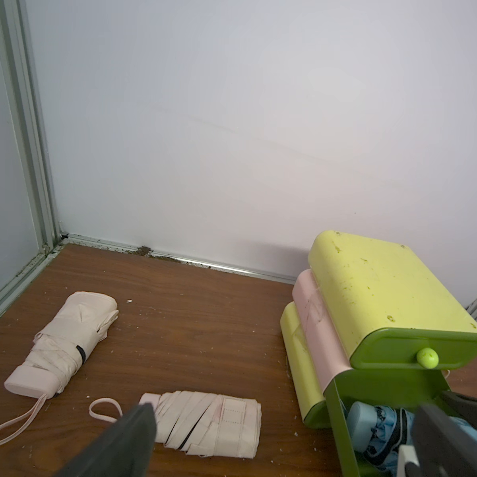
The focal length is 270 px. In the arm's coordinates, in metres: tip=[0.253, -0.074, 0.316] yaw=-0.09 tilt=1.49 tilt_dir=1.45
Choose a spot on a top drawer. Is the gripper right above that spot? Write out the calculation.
Top drawer: pixel (397, 313)
Going straight down, the gripper lands: below the image
Offset right in the image ~ 0.171 m
Offset up in the image ~ 0.178 m
Image right, in the arm's axes = (cos(yaw), sin(yaw)) = (cos(-0.09), sin(-0.09)) = (0.996, -0.090)
Image up, in the arm's axes = (-sin(yaw), cos(yaw)) = (0.090, 0.996)
Move = offset right * image right + offset up * image up = 0.171 * (0.996, -0.090) + 0.178 * (0.090, 0.996) = (0.186, 0.162) m
New position = tip + move = (0.253, -0.074) + (0.186, 0.162) = (0.439, 0.088) m
Distance to move = sqrt(0.186**2 + 0.162**2) = 0.247 m
Lined up (within 0.02 m)? 0.247 >= 0.02, so no
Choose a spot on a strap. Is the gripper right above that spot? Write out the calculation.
Strap: pixel (31, 413)
Going straight down, the gripper lands: below the image
Offset right in the image ~ -0.208 m
Offset up in the image ~ 0.125 m
Image right, in the arm's axes = (cos(yaw), sin(yaw)) = (cos(-0.09), sin(-0.09)) = (0.996, -0.090)
Image up, in the arm's axes = (-sin(yaw), cos(yaw)) = (0.090, 0.996)
Move = offset right * image right + offset up * image up = -0.208 * (0.996, -0.090) + 0.125 * (0.090, 0.996) = (-0.196, 0.143) m
New position = tip + move = (0.253, -0.074) + (-0.196, 0.143) = (0.057, 0.069) m
Distance to move = sqrt((-0.196)**2 + 0.143**2) = 0.243 m
Lined up (within 0.02 m)? 0.243 >= 0.02, so no
